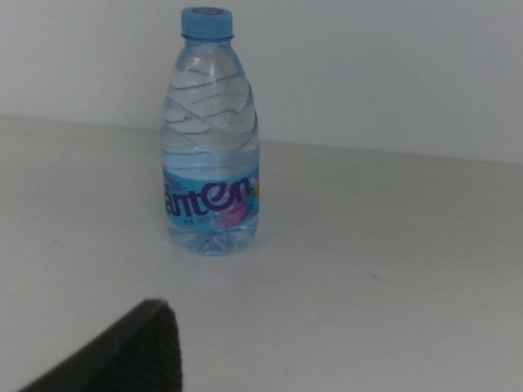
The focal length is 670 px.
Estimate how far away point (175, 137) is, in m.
0.451
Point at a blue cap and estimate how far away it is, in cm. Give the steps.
Location: (207, 21)
Edge pixels: (182, 23), (231, 23)
Size in pixels = 231 − 182 = 49 px
True size ≈ 3.1 cm
Distance from the camera = focal length × true size ÷ size in pixels = 670 × 3.1 ÷ 49 = 42.4 cm
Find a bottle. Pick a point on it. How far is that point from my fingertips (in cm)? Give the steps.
Where the fingertips would meet: at (386, 342), depth ≈ 11.9 cm
Bottle: at (210, 124), depth ≈ 44.4 cm
Forward = object depth − fingertip depth = 44.4 − 11.9 = 32.5 cm
Right of the fingertips ≈ -9.8 cm
Down from the fingertips ≈ -5.7 cm
Straight-line distance = √(forward² + right² + down²) = √(32.5² + (-9.8)² + (-5.7)²) = 34.4 cm
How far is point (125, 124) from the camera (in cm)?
69.3
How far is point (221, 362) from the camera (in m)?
0.381
